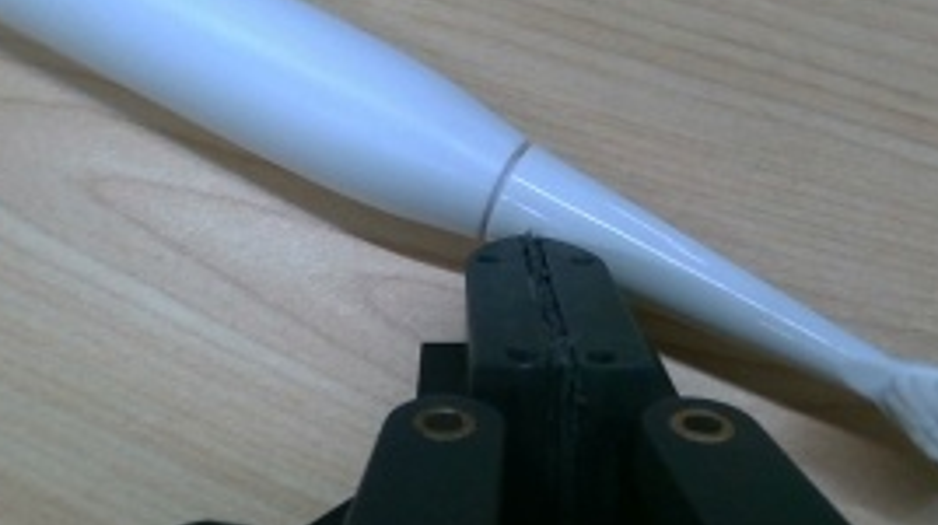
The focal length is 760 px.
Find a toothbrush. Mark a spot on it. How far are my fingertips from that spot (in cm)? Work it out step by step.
Where the fingertips would meet: pixel (524, 295), depth ≈ 11.2 cm
Toothbrush: pixel (180, 26), depth ≈ 11.6 cm
Forward = object depth − fingertip depth = 11.6 − 11.2 = 0.4 cm
Right of the fingertips ≈ -5.2 cm
Down from the fingertips ≈ -4.1 cm
Distance = √(forward² + right² + down²) = √(0.4² + (-5.2)² + (-4.1)²) = 6.6 cm
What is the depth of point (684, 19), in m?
0.134
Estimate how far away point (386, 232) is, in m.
0.124
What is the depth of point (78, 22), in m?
0.120
